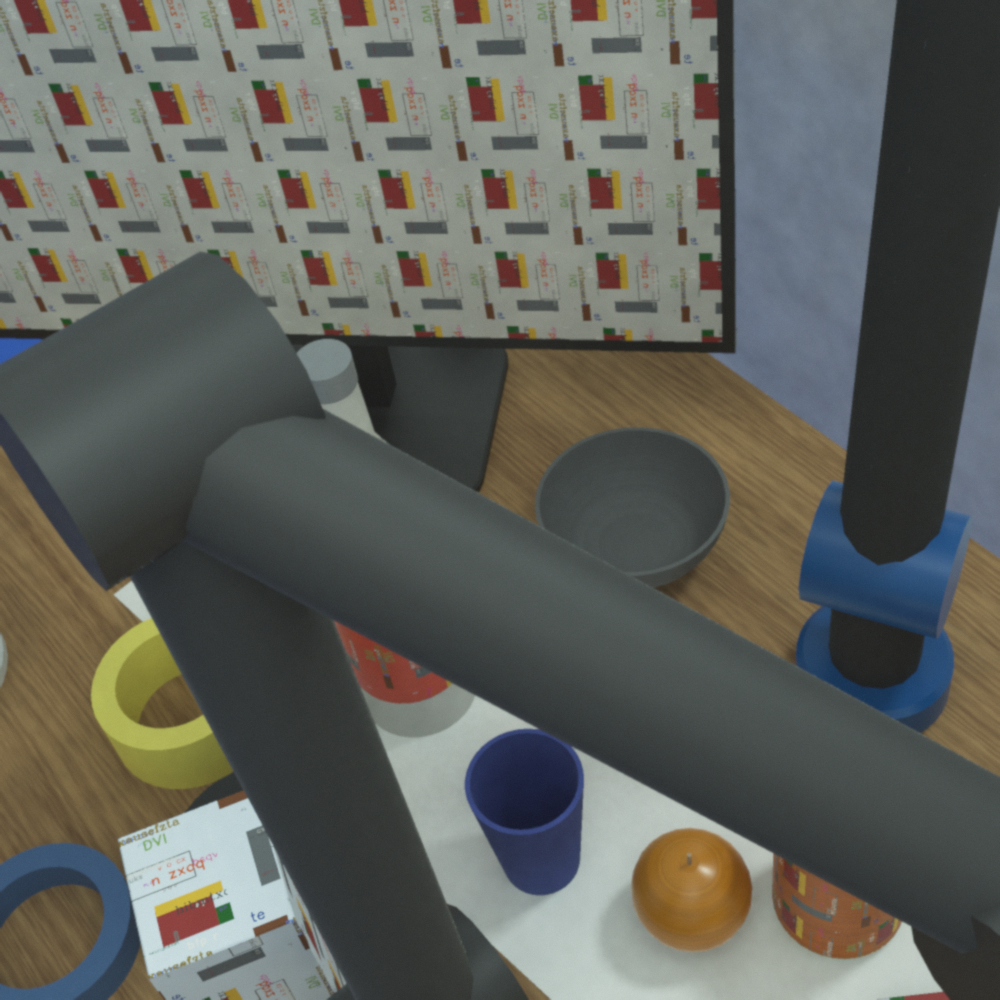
(1) How far is the cup at x=529, y=797 from me, looking through this camera?
Solution: About 88.5 centimetres
(2) Which sits closer to the camera, the bowl at x=637, y=501 or the spot at x=934, y=333, in this frame?
Solution: The spot at x=934, y=333
(3) How far away does the monitor at x=383, y=180 sit from the point where this was shot?
Solution: About 96.2 centimetres
(4) Which one is deeper in the image, the box at x=223, y=910 or the spot at x=108, y=451?
Solution: The box at x=223, y=910
(5) Range to the spot at x=520, y=353?
Solution: About 117.9 centimetres
(6) Roughly how far is the monitor at x=383, y=180 from the box at x=223, y=910 in the actual scene?
Solution: About 48.1 centimetres
(7) When you look at this picture and think about how far things are from the camera, which would you say is nearer, the spot at x=73, y=104 or the spot at x=47, y=312?
Solution: The spot at x=73, y=104
